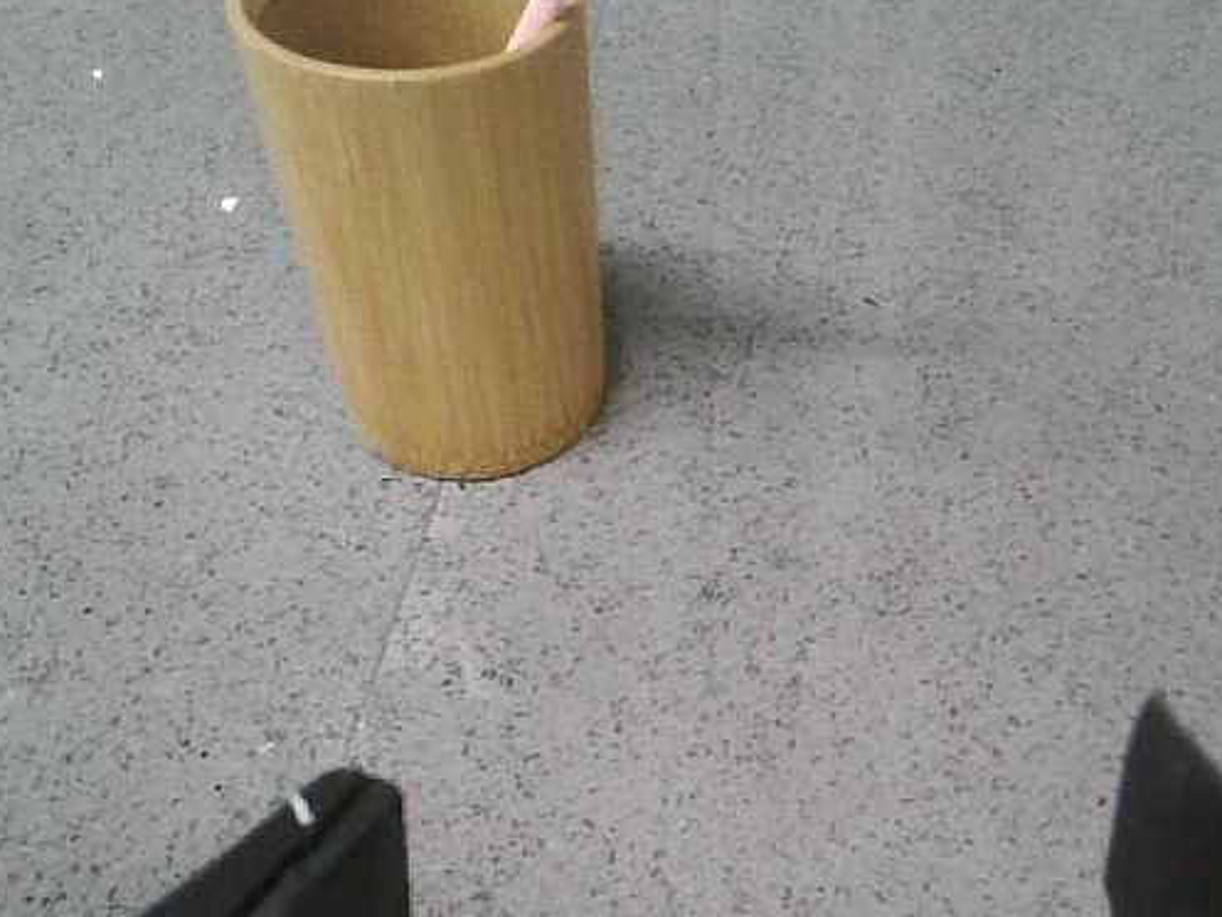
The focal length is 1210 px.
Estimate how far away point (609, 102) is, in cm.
49.0
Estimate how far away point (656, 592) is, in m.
0.34
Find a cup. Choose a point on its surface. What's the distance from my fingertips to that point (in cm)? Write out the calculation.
Where the fingertips would meet: pixel (760, 846), depth ≈ 11.7 cm
Cup: pixel (432, 149), depth ≈ 27.5 cm
Forward = object depth - fingertip depth = 27.5 - 11.7 = 15.8 cm
Right of the fingertips ≈ -7.0 cm
Down from the fingertips ≈ -11.4 cm
Distance = √(forward² + right² + down²) = √(15.8² + (-7.0)² + (-11.4)²) = 20.7 cm
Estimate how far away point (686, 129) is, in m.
0.48
